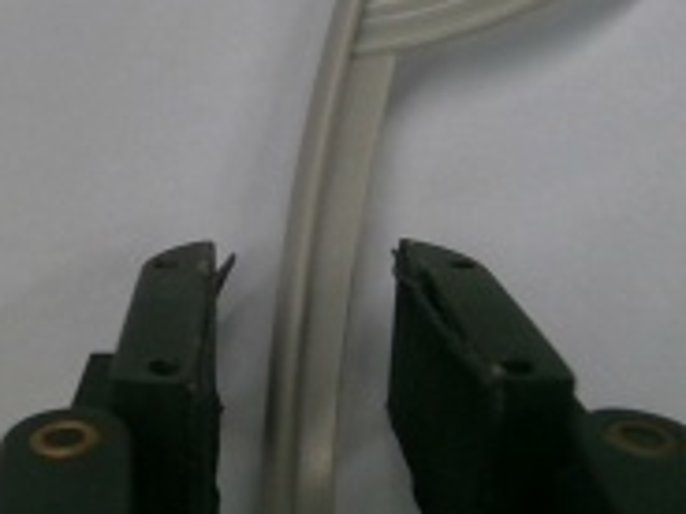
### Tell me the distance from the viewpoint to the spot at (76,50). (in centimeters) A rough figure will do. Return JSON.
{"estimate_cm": 12}

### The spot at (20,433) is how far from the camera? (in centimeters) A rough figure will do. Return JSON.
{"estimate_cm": 7}

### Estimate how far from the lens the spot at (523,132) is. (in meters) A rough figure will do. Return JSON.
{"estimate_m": 0.12}

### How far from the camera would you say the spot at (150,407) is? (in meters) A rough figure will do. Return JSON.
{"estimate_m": 0.07}

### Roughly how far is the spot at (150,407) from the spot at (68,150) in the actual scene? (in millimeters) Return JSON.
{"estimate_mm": 59}

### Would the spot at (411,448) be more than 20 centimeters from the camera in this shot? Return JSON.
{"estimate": false}

